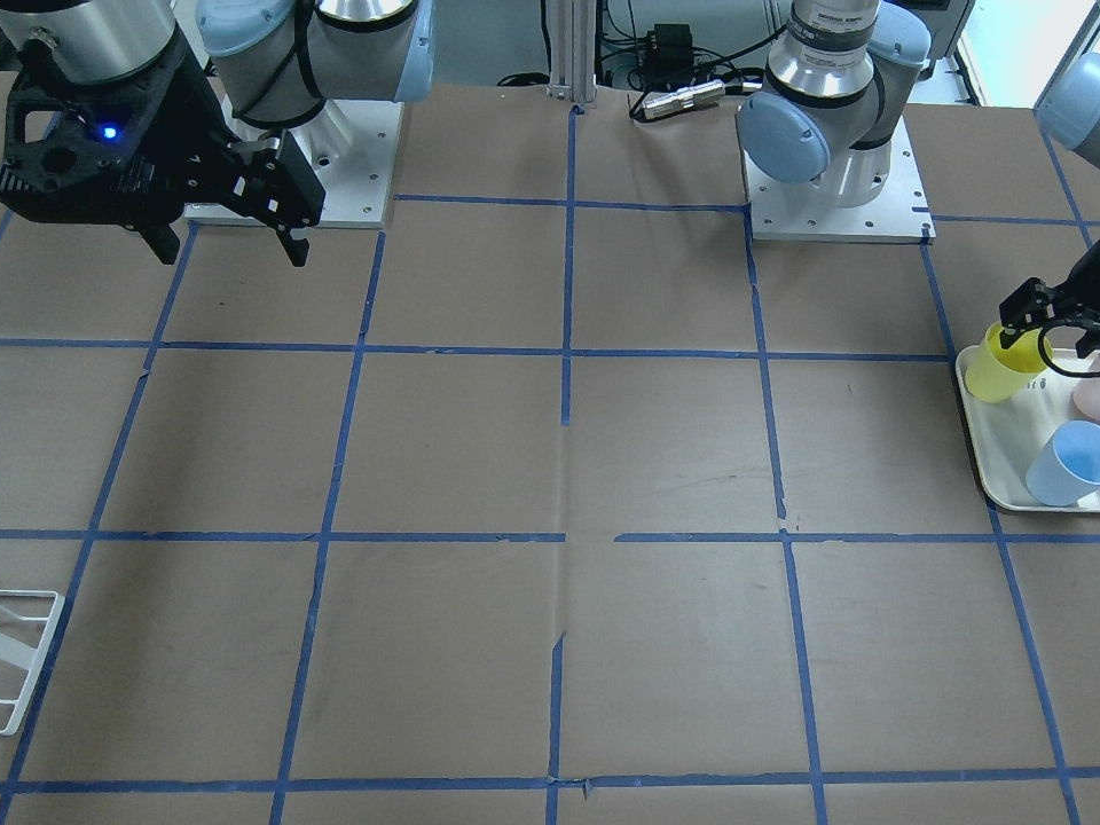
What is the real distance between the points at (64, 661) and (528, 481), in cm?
47.5
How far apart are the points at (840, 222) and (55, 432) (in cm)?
98.5
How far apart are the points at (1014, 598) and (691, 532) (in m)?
0.345
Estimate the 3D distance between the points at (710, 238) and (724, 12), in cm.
163.0
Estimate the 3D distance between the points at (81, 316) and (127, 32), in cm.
70.3
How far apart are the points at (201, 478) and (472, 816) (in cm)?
46.1
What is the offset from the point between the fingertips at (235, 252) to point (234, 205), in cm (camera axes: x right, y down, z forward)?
3.2, -1.6, -6.7
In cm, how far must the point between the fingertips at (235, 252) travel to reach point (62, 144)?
17.5
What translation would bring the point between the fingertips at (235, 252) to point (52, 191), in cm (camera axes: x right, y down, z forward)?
0.1, 0.8, -18.1
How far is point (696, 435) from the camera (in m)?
0.919
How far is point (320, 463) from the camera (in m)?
0.880
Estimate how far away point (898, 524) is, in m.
0.878
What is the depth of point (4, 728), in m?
0.734
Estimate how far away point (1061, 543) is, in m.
0.873
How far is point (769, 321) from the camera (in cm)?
100.3
